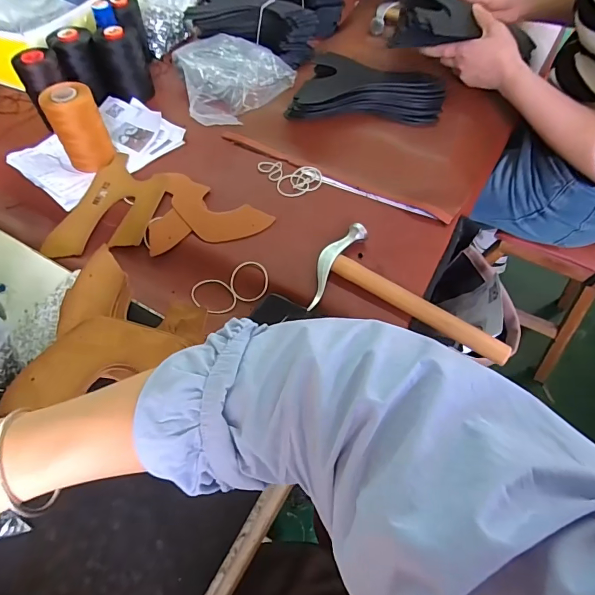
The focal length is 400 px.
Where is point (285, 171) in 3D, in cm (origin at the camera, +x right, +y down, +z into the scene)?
(-1.7, -18.9, 60.2)

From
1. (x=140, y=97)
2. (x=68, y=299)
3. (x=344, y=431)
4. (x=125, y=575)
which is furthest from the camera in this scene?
(x=140, y=97)

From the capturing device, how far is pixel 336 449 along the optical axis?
188 millimetres

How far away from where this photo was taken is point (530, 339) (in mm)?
1197

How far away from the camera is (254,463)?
0.21 meters

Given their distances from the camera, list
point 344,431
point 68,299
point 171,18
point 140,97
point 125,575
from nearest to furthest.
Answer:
point 344,431 < point 125,575 < point 68,299 < point 140,97 < point 171,18

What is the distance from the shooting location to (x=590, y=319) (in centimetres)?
121.8

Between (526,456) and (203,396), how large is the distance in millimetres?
150

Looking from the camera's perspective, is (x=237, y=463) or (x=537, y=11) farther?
(x=537, y=11)

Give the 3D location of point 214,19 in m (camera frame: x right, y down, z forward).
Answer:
(-0.146, -0.490, 0.710)

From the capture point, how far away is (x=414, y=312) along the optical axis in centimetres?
46.8

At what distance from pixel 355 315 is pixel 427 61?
45.7 cm

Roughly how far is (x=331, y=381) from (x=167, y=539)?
8.01 inches

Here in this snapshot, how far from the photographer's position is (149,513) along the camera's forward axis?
0.30m

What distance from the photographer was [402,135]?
2.006 feet

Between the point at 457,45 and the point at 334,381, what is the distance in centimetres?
61.4

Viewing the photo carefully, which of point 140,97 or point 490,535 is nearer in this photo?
point 490,535

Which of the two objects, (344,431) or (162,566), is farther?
(162,566)

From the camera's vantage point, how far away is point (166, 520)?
0.993 ft

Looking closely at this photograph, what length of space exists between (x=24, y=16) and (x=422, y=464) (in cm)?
81.2

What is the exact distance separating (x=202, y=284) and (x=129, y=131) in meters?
0.32

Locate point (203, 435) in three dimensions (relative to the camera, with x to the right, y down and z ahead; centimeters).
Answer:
(-4.9, 7.2, 20.9)

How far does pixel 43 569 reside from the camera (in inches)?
11.31
